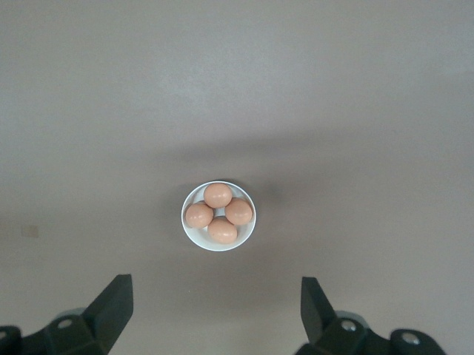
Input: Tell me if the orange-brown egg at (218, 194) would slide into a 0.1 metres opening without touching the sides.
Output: Yes.
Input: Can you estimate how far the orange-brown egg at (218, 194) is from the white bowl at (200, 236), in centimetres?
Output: 8.2
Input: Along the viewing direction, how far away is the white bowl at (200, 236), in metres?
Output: 0.477
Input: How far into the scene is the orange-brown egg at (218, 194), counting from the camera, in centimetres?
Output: 45.3
